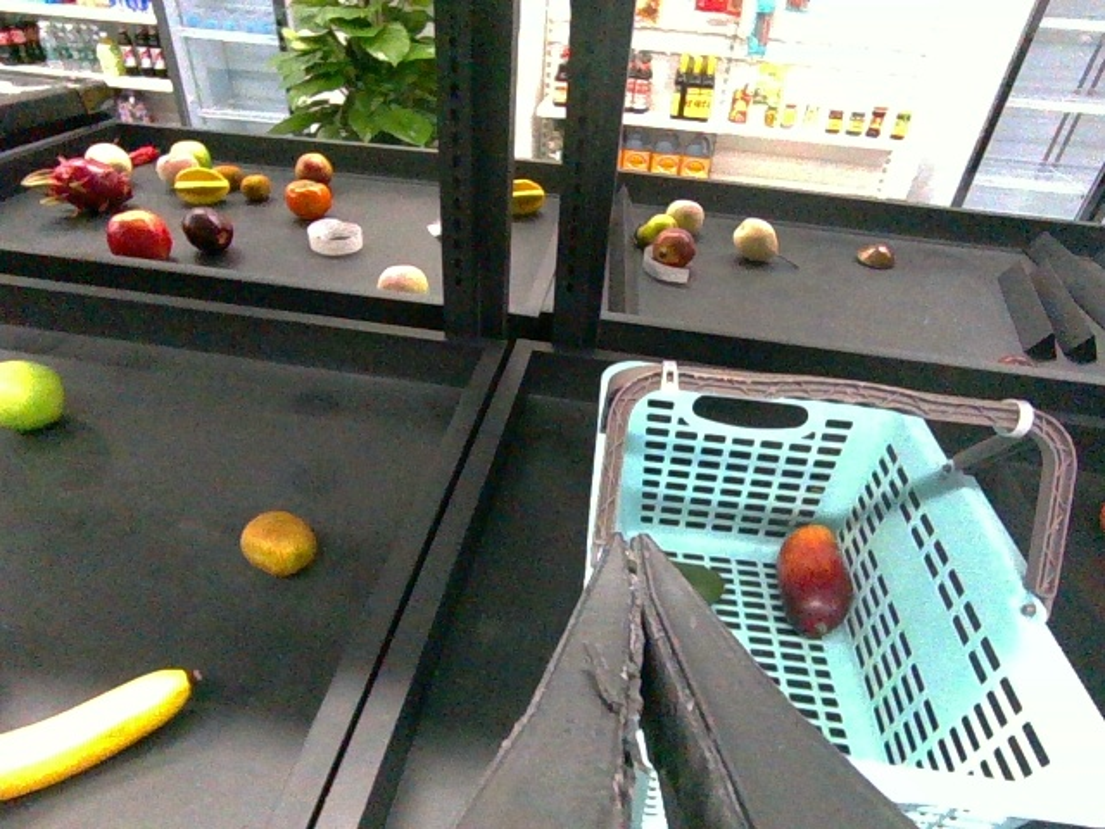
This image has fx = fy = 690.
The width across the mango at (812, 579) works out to 6 centimetres.
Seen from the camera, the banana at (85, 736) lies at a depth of 49 centimetres.
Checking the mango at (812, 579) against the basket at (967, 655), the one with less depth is the basket.
